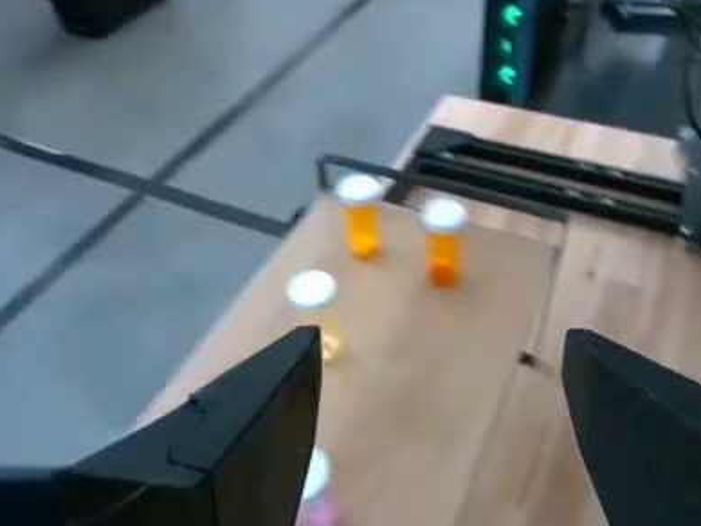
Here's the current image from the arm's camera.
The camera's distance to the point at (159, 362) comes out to 1.6m.
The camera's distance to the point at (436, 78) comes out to 2.5m.
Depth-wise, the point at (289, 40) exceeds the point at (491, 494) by 2.4m.
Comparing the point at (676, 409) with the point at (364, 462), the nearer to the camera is the point at (676, 409).
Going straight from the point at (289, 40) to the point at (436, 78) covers 0.8m.
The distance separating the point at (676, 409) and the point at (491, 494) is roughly 0.4m.
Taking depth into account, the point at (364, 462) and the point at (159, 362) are 1.4m apart.
